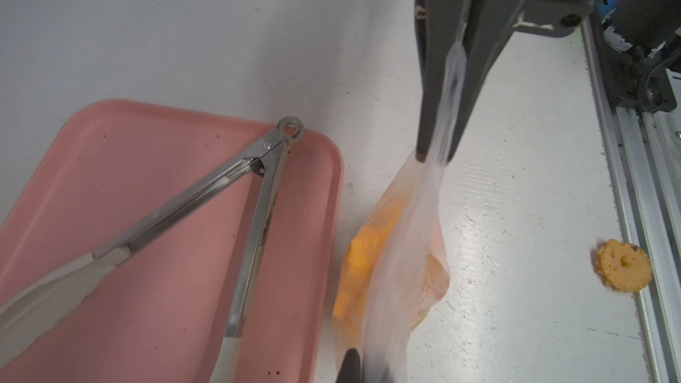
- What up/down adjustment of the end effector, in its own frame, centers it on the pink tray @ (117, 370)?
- down: 0.082 metres
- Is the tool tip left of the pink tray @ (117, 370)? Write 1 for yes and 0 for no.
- 0
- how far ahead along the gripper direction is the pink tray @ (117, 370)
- 0.049 metres
